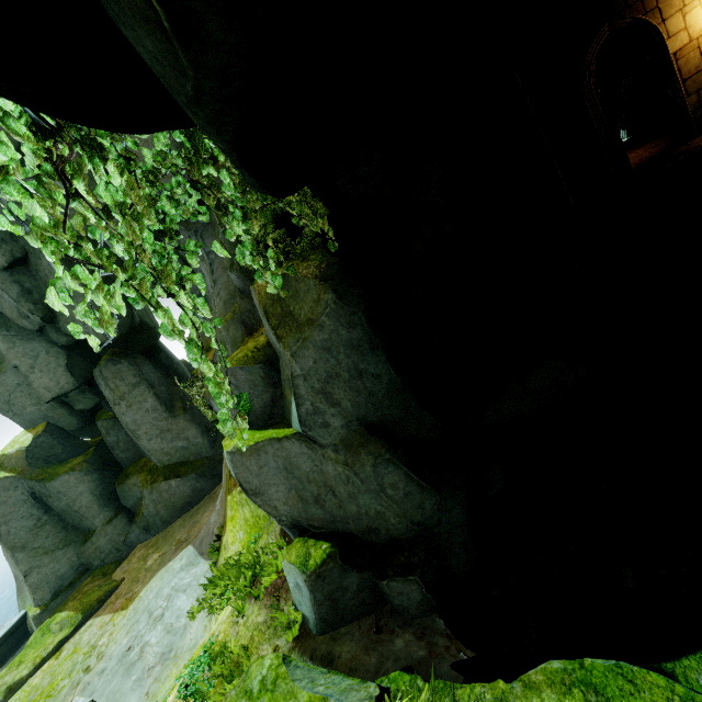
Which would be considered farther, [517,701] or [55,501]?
[55,501]

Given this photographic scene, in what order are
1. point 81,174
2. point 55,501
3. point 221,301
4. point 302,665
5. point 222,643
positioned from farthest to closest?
1. point 55,501
2. point 221,301
3. point 222,643
4. point 302,665
5. point 81,174

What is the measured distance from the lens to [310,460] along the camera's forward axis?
506 centimetres

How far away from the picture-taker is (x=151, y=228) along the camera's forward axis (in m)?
3.48

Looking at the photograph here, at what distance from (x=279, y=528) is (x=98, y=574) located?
445 inches

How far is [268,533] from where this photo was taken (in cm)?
698

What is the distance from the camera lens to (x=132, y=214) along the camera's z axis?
2992 mm

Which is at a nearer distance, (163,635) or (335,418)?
(335,418)

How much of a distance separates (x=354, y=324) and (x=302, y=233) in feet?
7.72

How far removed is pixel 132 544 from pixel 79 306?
15569 mm

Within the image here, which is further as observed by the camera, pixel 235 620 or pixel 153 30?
pixel 235 620

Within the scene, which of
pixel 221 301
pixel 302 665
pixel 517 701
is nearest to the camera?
pixel 517 701

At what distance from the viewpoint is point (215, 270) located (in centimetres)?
811

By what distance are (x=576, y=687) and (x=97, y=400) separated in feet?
58.7

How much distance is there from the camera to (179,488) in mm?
13750

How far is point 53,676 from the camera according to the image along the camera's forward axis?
9367 millimetres

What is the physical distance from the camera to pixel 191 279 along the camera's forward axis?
3.66 m

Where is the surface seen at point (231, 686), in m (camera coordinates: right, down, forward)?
(-1.58, 4.46, 4.67)

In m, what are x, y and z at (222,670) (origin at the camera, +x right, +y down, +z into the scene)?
(-1.85, 4.59, 5.04)

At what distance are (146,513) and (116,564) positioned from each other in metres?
2.05

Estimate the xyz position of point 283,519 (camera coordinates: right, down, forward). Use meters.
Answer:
(-1.04, 2.59, 5.39)

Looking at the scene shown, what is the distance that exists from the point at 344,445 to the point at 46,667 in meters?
12.5

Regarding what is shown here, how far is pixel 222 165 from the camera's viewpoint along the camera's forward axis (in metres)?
6.60
